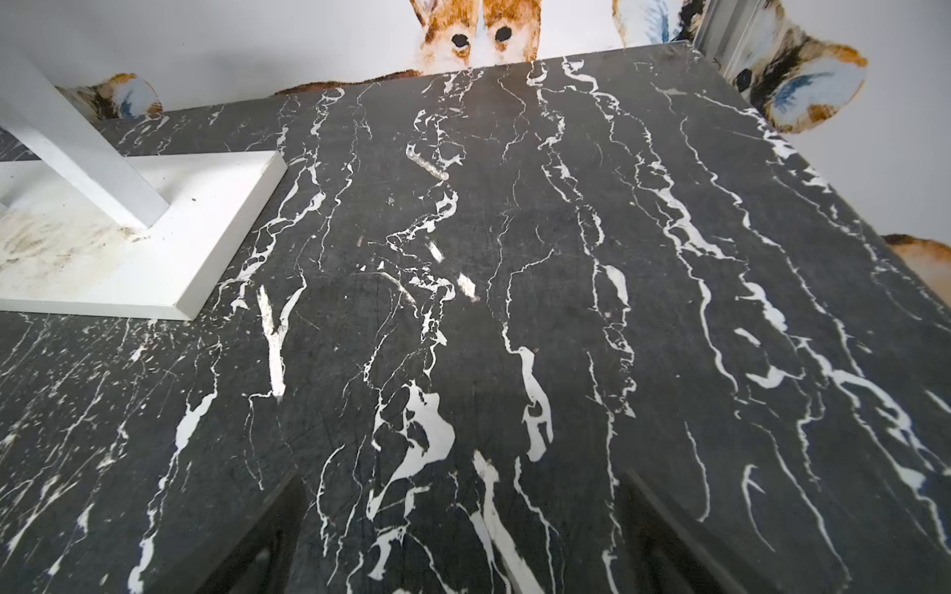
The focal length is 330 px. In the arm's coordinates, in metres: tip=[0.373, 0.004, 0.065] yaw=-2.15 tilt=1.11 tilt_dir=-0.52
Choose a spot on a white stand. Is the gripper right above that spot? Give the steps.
White stand: pixel (120, 238)
Going straight down, the gripper lands at: (477, 515)
Offset right in the image ≈ -0.256 m
Offset up in the image ≈ 0.160 m
Image right, in the arm's axes = (cos(yaw), sin(yaw)) = (cos(-2.15), sin(-2.15)) = (-0.547, -0.837)
Image up, in the arm's axes = (-sin(yaw), cos(yaw)) = (0.837, -0.547)
Move = offset right × image right + offset up × image up = -0.256 × (-0.547, -0.837) + 0.160 × (0.837, -0.547) = (0.274, 0.127) m
New position = tip + move = (0.373, 0.004) + (0.274, 0.127) = (0.647, 0.131) m
Distance to move = √(0.274² + 0.127²) = 0.302 m
Lined up (within 0.02 m)? 0.302 ≥ 0.02, so no
